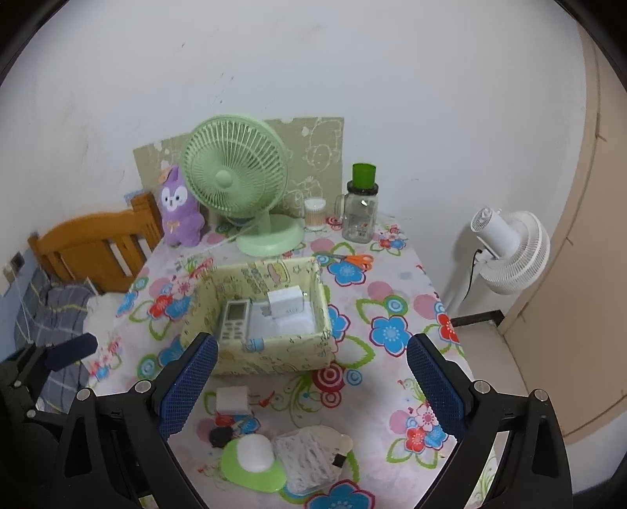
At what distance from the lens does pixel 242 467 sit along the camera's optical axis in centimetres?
20.9

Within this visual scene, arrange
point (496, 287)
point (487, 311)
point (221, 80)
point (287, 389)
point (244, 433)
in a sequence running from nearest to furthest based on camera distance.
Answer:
point (244, 433), point (287, 389), point (221, 80), point (496, 287), point (487, 311)

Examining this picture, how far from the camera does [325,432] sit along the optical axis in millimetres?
262

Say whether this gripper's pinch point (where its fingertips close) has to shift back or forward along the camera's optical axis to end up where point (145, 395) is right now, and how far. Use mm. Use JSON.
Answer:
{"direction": "back", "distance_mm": 69}

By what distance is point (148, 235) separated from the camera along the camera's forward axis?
640mm

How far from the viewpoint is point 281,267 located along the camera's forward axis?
0.392 m

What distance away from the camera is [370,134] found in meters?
0.540

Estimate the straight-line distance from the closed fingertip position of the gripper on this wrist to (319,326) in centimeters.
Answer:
21.9

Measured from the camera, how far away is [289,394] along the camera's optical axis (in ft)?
1.026

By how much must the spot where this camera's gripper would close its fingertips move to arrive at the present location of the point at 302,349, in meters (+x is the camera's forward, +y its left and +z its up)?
(0.159, 0.012, -0.064)

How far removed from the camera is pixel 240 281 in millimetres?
398

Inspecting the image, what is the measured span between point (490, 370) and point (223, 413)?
1331 millimetres

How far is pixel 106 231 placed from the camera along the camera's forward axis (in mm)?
616

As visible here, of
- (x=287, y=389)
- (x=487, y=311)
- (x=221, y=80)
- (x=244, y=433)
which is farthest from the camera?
(x=487, y=311)

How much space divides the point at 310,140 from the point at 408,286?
1.381 feet

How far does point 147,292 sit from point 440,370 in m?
0.587

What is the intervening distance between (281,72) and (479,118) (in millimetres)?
565

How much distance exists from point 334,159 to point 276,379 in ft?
1.732

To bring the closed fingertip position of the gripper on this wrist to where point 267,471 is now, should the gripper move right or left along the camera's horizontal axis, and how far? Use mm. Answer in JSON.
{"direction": "left", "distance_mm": 55}

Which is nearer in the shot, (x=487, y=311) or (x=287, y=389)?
(x=287, y=389)

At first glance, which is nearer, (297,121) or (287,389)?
(287,389)

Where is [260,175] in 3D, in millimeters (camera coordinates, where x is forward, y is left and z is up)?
(383, 87, 157)

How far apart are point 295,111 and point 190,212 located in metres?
0.369

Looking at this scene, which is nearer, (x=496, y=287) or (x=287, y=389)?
(x=287, y=389)

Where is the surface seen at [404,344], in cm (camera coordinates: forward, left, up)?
(36.7, -15.4, -12.8)

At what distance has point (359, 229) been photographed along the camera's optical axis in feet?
1.806

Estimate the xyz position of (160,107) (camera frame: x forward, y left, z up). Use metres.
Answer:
(0.433, 0.398, 0.423)
